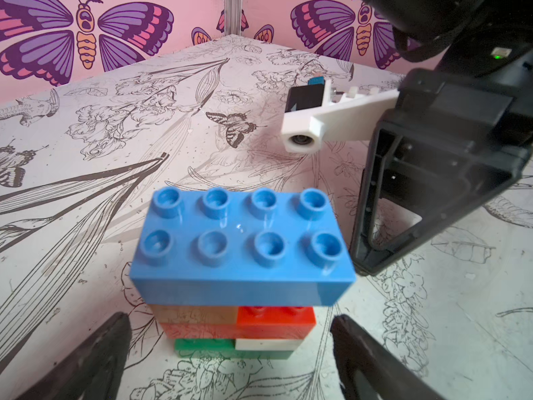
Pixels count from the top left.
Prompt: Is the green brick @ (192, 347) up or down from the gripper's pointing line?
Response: down

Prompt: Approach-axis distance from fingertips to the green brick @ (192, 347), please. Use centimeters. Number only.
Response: 1.2

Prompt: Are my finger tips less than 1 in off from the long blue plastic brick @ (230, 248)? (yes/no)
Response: No

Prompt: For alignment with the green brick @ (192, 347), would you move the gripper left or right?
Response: left

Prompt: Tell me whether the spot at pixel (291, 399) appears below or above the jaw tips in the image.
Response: Below

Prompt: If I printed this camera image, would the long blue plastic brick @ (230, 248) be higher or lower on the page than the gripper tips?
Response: Higher

